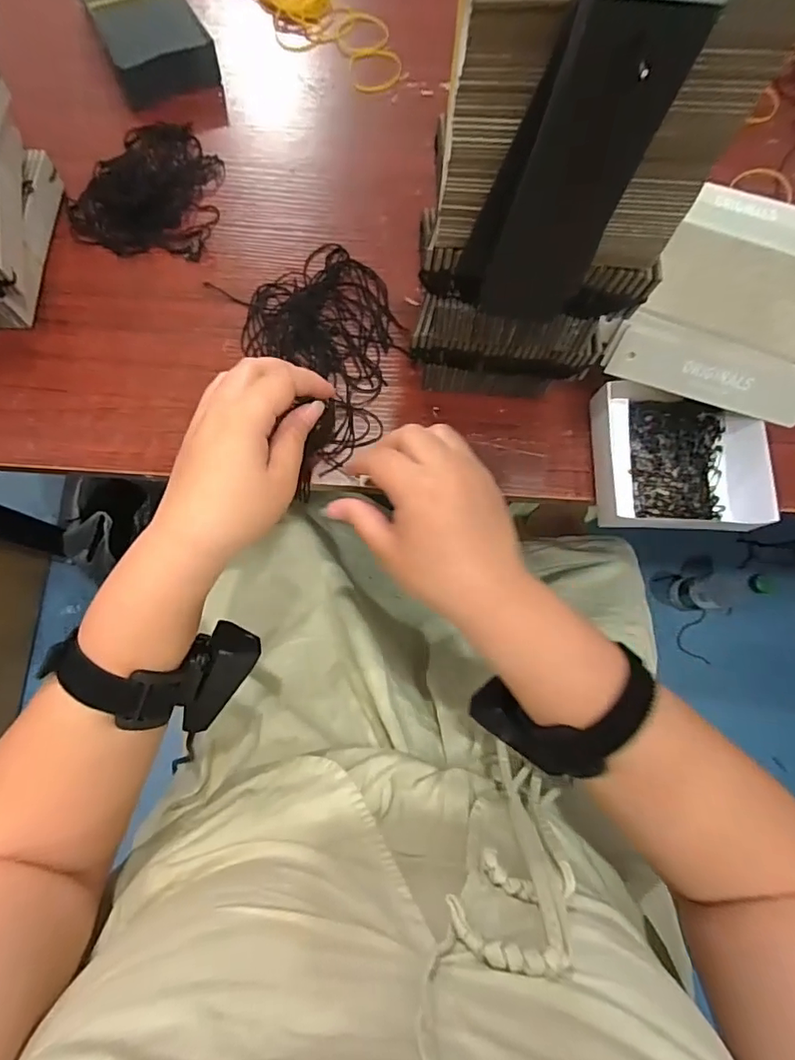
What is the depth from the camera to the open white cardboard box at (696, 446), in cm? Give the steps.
Opposite edges: (592, 456), (770, 456)
Physical span across the line of sight ≈ 12.2 cm
Span in pixels = 770 - 592 = 178 px
Focal length ≈ 530 px
Depth = focal length * physical span / span in pixels = 530 * 12.2 / 178 = 36.3 cm
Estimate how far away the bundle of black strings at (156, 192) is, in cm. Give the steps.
Opposite edges: (68, 213), (219, 213)
Physical span across the line of sight ≈ 11.8 cm
Span in pixels = 219 - 68 = 151 px
Depth = focal length * physical span / span in pixels = 530 * 11.8 / 151 = 41.4 cm
